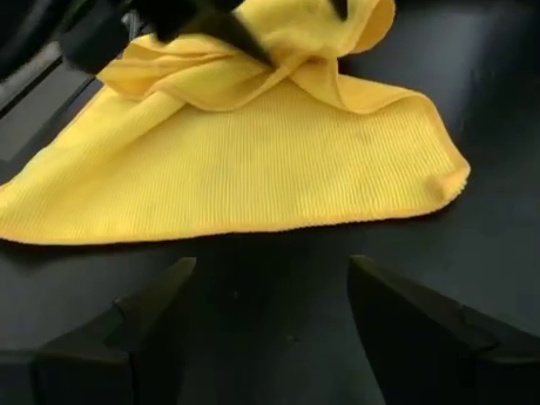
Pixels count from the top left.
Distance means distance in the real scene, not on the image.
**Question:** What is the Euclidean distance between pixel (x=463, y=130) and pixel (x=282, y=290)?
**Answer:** 13.8 centimeters

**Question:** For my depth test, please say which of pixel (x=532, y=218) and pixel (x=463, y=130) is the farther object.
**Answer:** Pixel (x=463, y=130)

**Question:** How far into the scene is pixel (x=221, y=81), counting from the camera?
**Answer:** 24.6 centimeters

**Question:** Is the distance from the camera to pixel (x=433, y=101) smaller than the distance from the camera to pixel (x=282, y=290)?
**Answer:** No

